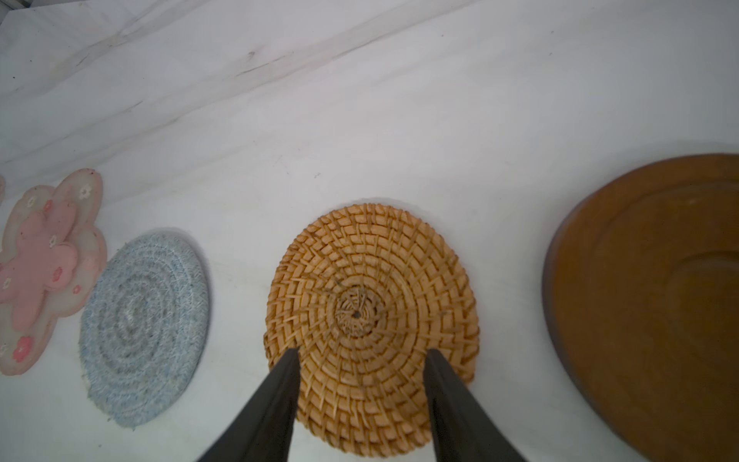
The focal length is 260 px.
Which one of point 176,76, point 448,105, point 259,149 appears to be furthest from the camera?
point 176,76

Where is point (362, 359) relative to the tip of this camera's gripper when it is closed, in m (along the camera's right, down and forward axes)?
(0.000, 0.009, 0.025)

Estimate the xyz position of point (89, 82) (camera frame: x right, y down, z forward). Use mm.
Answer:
(-280, -133, 266)

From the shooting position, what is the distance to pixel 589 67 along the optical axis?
5.02 inches

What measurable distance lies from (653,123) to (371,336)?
0.508ft

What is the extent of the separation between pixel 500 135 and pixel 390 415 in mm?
134

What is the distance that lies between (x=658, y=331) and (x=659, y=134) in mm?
79

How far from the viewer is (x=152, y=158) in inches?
8.14

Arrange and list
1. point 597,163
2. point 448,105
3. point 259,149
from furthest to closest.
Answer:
1. point 259,149
2. point 448,105
3. point 597,163

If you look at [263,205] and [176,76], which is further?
[176,76]

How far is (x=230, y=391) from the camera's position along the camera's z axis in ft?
0.46

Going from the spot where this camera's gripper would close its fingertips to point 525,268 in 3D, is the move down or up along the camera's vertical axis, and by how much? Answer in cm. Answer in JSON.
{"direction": "up", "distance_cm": 3.1}

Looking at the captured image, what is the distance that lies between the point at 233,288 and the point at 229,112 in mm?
122

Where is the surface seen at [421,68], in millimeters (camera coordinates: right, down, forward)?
(37, -86, 155)

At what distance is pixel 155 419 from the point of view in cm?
14.9

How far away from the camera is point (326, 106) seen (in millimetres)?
169

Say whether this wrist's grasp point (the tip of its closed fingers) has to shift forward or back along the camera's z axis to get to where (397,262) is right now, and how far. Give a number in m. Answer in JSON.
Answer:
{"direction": "forward", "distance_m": 0.031}

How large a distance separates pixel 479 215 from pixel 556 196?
0.111ft

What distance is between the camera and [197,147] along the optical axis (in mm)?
195

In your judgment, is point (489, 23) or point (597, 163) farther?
point (489, 23)

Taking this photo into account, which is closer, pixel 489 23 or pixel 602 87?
pixel 602 87

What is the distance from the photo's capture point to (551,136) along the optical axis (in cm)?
12.5

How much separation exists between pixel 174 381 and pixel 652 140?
263mm

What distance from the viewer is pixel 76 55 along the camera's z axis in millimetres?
289

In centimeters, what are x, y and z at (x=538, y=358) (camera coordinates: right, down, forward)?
(7.3, 5.2, 10.6)

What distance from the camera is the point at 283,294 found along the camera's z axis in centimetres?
14.0

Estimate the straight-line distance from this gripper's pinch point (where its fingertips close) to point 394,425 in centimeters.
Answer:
3.6
